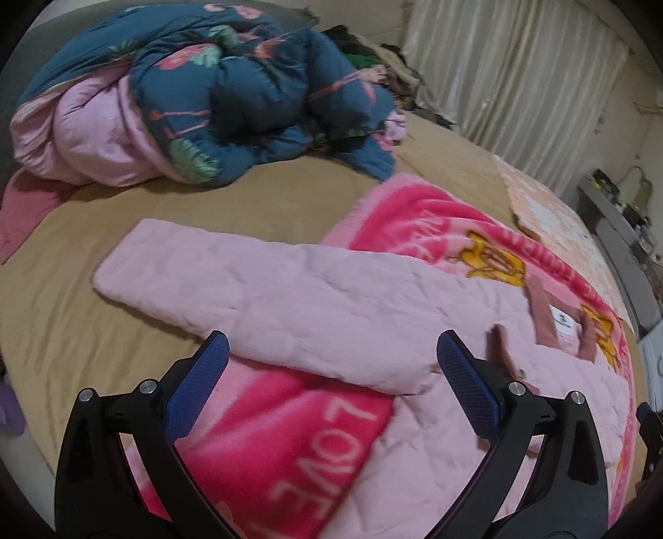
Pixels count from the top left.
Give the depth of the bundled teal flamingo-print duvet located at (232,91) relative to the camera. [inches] 16 in.
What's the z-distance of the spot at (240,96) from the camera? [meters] 0.41 m.
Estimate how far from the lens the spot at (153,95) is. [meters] 0.30 m.
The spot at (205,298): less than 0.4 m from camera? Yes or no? Yes.
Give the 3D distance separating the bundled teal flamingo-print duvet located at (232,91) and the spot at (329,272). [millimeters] 413 mm.
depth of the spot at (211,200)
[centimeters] 43 cm.
